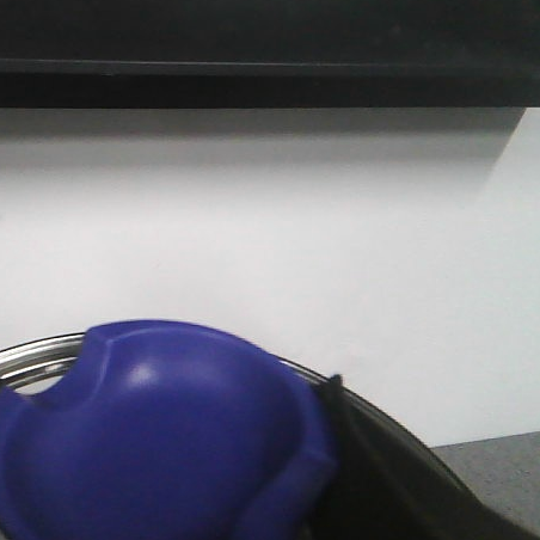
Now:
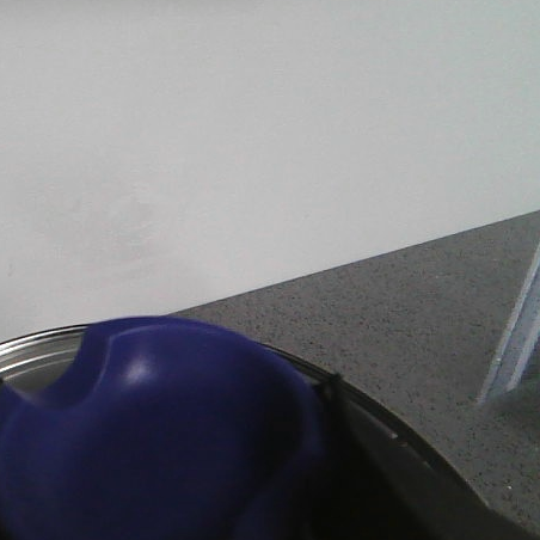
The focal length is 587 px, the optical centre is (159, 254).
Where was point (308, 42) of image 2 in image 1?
[516, 236]
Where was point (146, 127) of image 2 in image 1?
[364, 298]
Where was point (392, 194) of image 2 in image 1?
out of view
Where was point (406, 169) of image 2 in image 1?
out of view
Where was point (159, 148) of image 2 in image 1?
[373, 316]
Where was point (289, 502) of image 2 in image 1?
on the gripper
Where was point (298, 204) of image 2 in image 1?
[495, 374]
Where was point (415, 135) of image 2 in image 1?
out of view
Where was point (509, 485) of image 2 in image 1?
out of view
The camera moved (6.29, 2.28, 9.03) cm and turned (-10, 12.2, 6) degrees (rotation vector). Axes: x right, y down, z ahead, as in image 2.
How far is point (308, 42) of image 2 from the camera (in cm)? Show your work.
Same point in image 1: (516, 236)
Lens distortion: small
With the camera's turn undone = (516, 236) rotated by (10, -12.2, -6) degrees = (360, 110)
Parallax in y = 110 - 42 = 68 px
Pixels from centre = 110 - 254 = -144 px
Depth = (focal length · move down - pixels from centre · move ahead) / parallax = (587 · 2.28 - (-144) · 9.03) / 68 = (1338.36 - (-1300.32)) / 68 = 2638.68 / 68 = 38.8 cm
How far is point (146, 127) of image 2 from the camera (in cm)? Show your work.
Same point in image 1: (364, 298)
Lens distortion: small
With the camera's turn undone = (364, 298) rotated by (10, -12.2, -6) degrees = (230, 181)
Parallax in x = 230 - 146 = 84 px
Pixels from centre = 230 - 159 = 71 px
Depth = (focal length · move right - pixels from centre · move ahead) / parallax = (587 · 6.29 - 71 · 9.03) / 84 = (3692.23 - 641.13) / 84 = 3051.1 / 84 = 36.3 cm
